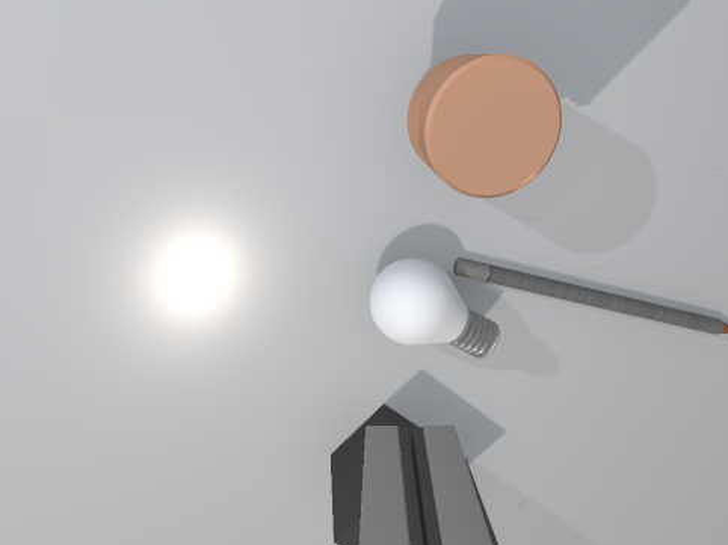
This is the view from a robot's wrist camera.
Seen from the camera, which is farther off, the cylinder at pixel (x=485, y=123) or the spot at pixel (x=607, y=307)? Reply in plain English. The more distant is the spot at pixel (x=607, y=307).
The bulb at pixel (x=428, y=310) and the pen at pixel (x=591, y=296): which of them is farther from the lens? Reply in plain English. Farther: the pen
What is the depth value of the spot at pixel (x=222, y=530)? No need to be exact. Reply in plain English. 260 mm from the camera.
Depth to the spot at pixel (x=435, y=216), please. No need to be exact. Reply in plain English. It's about 202 mm away.
